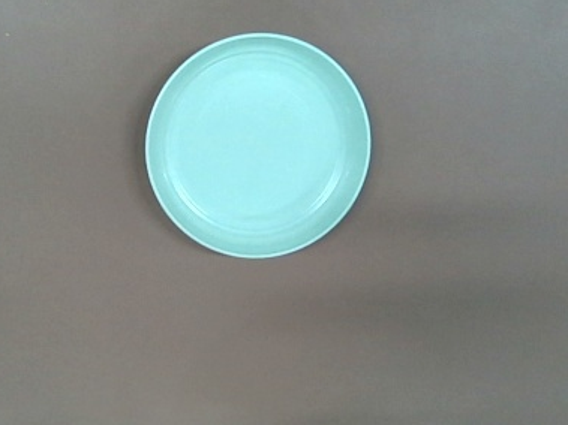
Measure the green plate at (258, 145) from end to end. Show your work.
Physical size ≈ 19.9 cm
Endpoints: (144, 145), (370, 145)
Apparent size = 370 − 144 = 226 px
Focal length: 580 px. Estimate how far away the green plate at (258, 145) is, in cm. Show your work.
Distance from the camera = focal length × physical size / apparent size = 580 × 19.9 / 226 = 51.1 cm
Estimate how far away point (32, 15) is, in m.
0.502
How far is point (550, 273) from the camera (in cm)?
56.4
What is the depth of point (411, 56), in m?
0.512
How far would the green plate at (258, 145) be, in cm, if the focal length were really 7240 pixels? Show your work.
Distance from the camera = focal length × physical size / apparent size = 7240 × 19.9 / 226 = 637.5 cm
